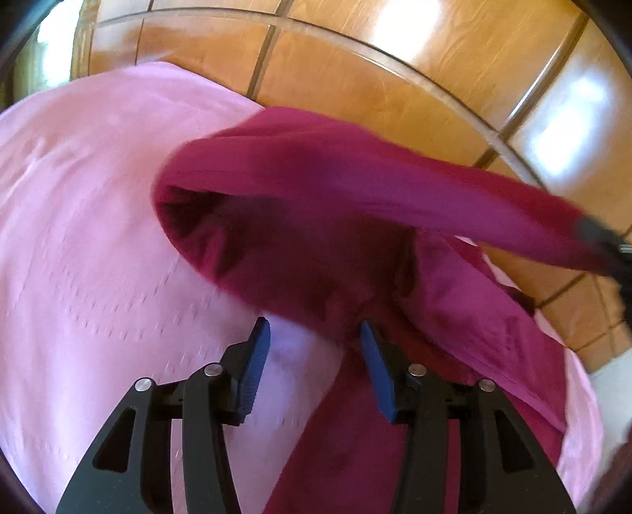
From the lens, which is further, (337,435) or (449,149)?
(449,149)

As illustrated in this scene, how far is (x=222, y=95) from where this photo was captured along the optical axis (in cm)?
27.8

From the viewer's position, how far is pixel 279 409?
97mm

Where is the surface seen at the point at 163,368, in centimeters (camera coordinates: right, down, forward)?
(-7.1, 4.9, 8.8)

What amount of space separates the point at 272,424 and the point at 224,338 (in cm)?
4.7

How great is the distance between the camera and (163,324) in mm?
99

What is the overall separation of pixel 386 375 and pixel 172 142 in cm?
23.8

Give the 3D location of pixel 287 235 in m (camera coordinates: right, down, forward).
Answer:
(-0.018, -0.017, 0.154)

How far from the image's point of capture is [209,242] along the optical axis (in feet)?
0.422

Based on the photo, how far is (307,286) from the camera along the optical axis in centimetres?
14.0

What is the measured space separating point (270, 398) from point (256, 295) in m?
0.054

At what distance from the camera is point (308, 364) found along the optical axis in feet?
0.381

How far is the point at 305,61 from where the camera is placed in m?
0.270

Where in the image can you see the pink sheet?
(79, 237)

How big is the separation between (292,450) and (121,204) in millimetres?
178

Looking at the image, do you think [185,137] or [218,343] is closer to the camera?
[218,343]

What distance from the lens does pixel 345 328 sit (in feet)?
0.439

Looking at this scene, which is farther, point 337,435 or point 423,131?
point 423,131
